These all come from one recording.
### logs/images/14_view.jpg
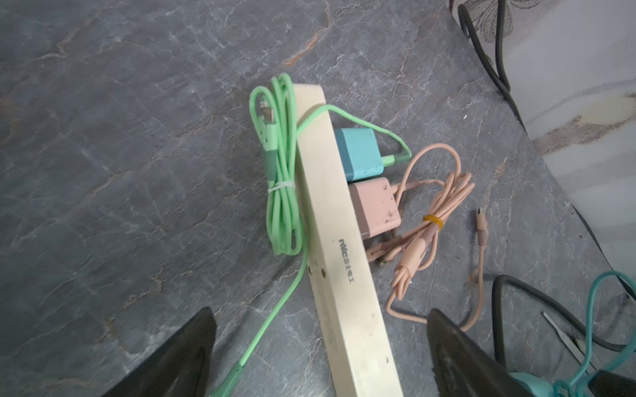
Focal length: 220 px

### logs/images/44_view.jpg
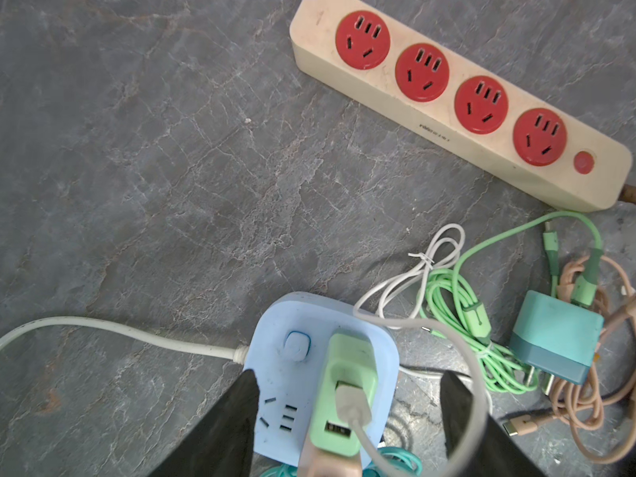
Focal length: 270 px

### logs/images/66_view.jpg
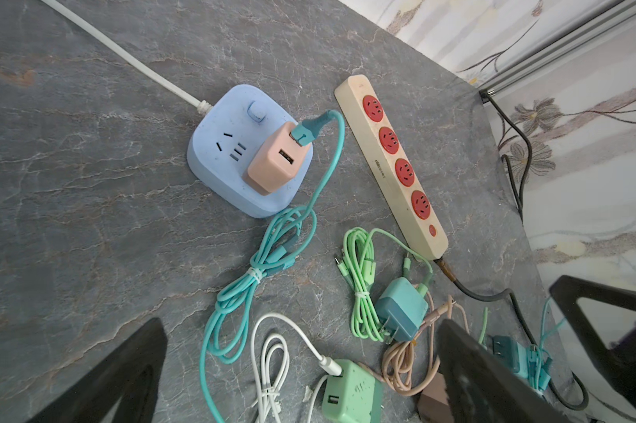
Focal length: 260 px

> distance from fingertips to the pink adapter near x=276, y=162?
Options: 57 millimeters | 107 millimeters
107 millimeters
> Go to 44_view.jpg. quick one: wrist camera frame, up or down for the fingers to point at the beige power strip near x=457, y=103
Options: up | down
up
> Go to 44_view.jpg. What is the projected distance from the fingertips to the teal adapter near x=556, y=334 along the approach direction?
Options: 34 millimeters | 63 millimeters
63 millimeters
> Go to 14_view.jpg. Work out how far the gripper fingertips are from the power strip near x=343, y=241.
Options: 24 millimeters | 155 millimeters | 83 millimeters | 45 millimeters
45 millimeters
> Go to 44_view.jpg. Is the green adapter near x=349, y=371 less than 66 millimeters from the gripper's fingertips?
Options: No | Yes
Yes
